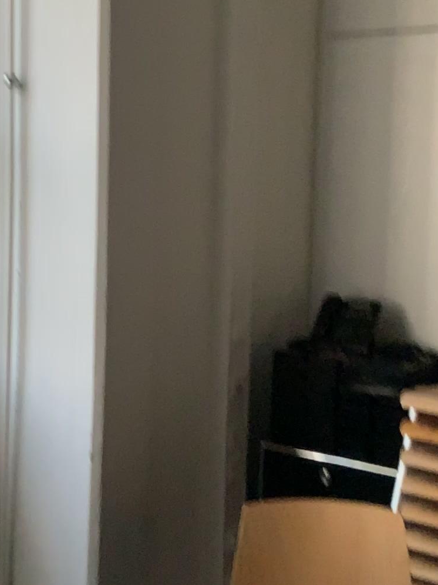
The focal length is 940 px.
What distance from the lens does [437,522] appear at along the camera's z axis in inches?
104

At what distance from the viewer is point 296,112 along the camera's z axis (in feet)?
11.1

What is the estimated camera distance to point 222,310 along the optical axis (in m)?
3.15

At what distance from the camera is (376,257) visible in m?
3.35

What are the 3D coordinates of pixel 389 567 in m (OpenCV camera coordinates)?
(0.42, 0.67, 2.34)

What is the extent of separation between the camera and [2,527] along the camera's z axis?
3.03m

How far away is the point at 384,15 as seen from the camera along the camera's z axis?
325cm

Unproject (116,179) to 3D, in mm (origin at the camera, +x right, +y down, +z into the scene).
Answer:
(-288, -321, 2641)

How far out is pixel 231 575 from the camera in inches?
94.7

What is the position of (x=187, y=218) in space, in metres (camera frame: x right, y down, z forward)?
(-0.10, -0.23, 2.95)

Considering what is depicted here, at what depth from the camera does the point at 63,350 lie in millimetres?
2762

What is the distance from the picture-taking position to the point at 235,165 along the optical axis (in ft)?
10.2

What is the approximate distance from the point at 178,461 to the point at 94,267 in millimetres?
755
